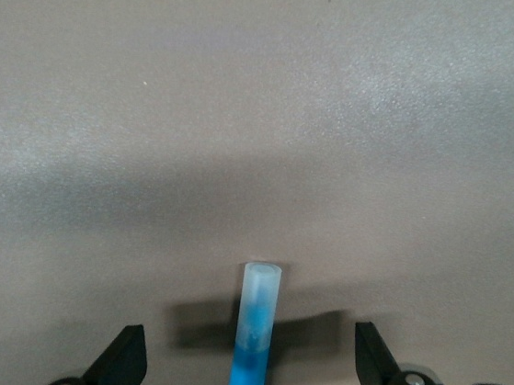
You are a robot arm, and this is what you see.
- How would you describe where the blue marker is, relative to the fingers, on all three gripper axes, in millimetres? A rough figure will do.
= 3 to the right, 0 down and 14 back
